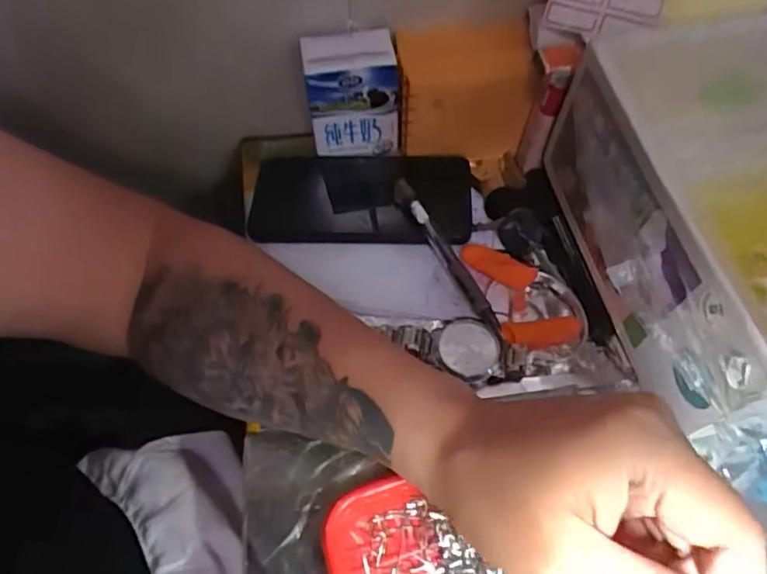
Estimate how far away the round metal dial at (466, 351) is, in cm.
35.8
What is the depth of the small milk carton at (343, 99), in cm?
41.2
